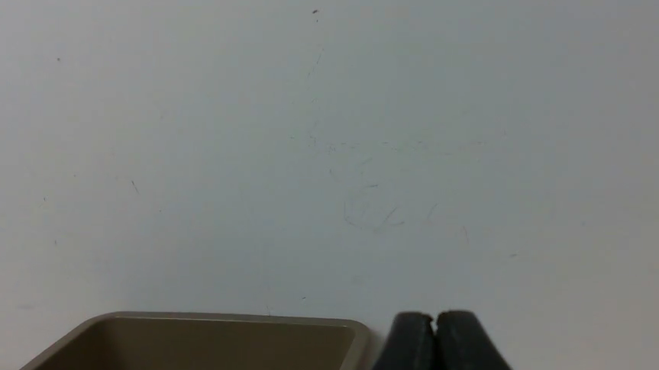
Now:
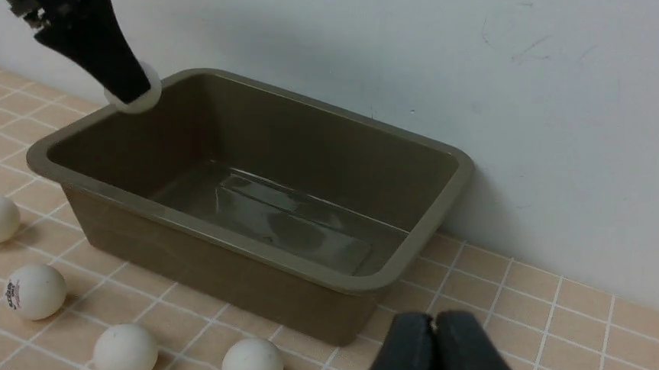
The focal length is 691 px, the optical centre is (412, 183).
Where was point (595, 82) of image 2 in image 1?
[445, 232]
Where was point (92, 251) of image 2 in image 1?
out of view
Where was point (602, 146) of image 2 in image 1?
[468, 284]
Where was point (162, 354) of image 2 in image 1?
out of view
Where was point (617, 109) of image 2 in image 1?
[469, 249]
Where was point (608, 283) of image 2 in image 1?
out of view
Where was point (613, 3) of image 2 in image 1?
[438, 169]
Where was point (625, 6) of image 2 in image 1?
[447, 169]
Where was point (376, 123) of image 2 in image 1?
[274, 319]
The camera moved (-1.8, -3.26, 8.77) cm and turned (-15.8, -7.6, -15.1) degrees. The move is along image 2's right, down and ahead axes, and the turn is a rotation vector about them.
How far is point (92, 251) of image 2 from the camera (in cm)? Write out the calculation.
Same point in image 1: out of view, so can't triangulate
Depth by eye ~ 57.2 cm
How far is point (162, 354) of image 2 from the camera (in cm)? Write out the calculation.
Same point in image 1: out of view, so can't triangulate
Depth by eye ~ 49.2 cm
